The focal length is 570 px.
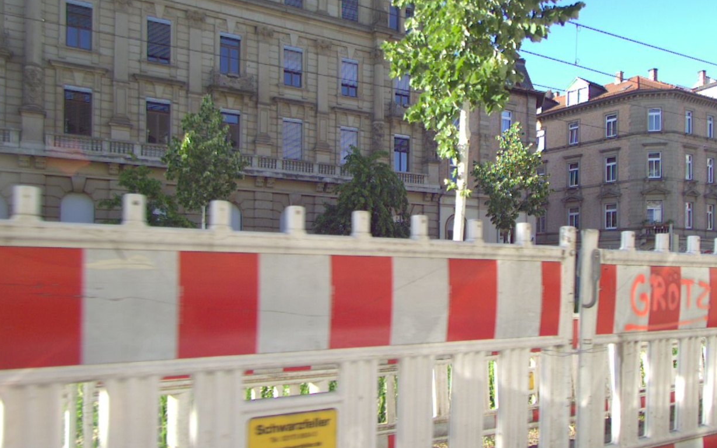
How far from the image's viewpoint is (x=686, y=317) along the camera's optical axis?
2355 mm

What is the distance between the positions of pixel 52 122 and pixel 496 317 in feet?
90.6

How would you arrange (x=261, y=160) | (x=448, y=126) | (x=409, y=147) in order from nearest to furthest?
1. (x=448, y=126)
2. (x=261, y=160)
3. (x=409, y=147)

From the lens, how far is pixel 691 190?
4713cm

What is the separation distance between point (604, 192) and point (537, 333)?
50.6 m

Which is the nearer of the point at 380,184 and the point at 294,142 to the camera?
the point at 380,184

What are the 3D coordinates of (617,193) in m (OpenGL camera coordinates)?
(21.48, 2.37, -47.42)

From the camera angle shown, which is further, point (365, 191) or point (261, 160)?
point (261, 160)

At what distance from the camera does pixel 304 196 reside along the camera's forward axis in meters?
30.7

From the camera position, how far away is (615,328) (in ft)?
6.89

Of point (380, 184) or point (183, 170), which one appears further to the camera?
point (380, 184)

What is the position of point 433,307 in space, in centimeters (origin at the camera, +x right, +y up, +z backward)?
(23, -24, -170)

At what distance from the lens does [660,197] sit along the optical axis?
4581cm

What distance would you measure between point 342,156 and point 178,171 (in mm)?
18748

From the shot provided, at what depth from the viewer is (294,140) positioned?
31011 mm

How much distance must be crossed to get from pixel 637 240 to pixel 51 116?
1638 inches

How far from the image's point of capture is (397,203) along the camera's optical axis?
28.1 meters

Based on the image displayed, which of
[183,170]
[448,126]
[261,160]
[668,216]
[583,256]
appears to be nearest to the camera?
[448,126]

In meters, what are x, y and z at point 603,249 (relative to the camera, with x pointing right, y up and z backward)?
(22.24, -2.26, -51.59)

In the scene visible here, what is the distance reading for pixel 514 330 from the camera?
6.35ft

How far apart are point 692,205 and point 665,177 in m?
3.97

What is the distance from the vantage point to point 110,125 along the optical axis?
1041 inches

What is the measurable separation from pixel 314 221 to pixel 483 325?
28975 millimetres
